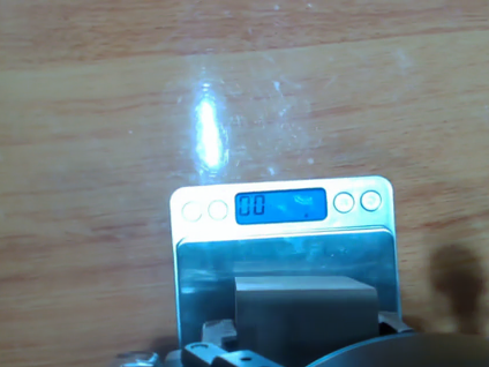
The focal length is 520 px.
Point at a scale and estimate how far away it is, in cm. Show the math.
Location: (293, 230)
Opposite edges: (174, 267), (395, 252)
Apparent size = √((395 - 174)² + (267 - 252)²) = 222 px
Real size ≈ 10.4 cm
Depth = focal length · real size / apparent size = 520 · 10.4 / 222 = 24.4 cm
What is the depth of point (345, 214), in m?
0.247
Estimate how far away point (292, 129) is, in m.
0.258
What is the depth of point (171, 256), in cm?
26.0
